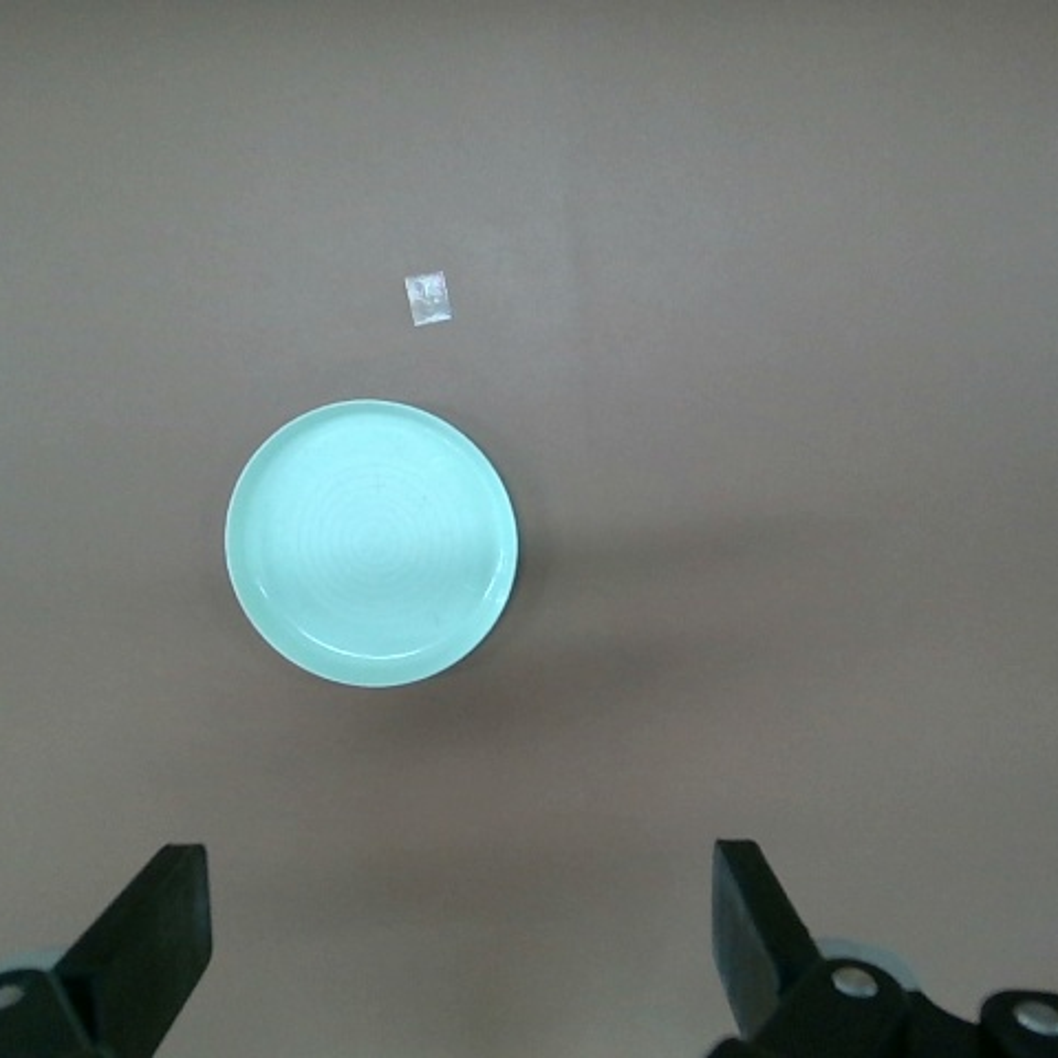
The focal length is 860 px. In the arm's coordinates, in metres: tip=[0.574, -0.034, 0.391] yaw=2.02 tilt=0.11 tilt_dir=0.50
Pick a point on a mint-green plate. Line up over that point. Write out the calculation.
Mint-green plate: pixel (369, 527)
Going straight down, the gripper lands at: (496, 515)
Error right in the image ~ -0.081 m
Error up in the image ~ -0.007 m
Image right, in the arm's axes = (cos(yaw), sin(yaw)) = (cos(2.02), sin(2.02)) = (-0.434, 0.901)
Image up, in the arm's axes = (-sin(yaw), cos(yaw)) = (-0.901, -0.434)
Move = error right * image right + error up * image up = -0.081 * (-0.434, 0.901) + (-0.007) * (-0.901, -0.434) = (0.041, -0.070) m
Target = tip + move = (0.574, -0.034) + (0.041, -0.070) = (0.615, -0.104) m
Distance to move = sqrt(0.041**2 + (-0.070)**2) = 0.081 m
Lined up to begin with (within 0.02 m)? 0.081 >= 0.02, so no
